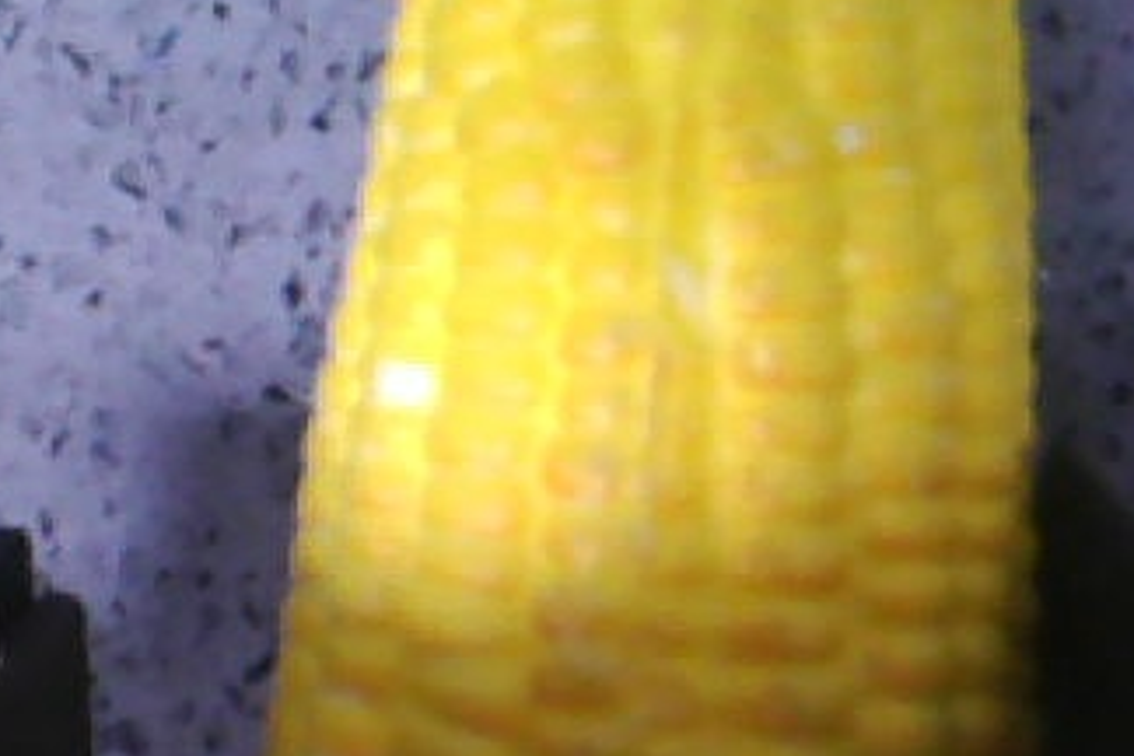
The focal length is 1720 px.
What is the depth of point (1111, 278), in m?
0.146
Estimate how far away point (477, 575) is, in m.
0.102
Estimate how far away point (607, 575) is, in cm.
10.0
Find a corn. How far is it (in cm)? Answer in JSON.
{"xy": [652, 719], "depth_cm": 9.8}
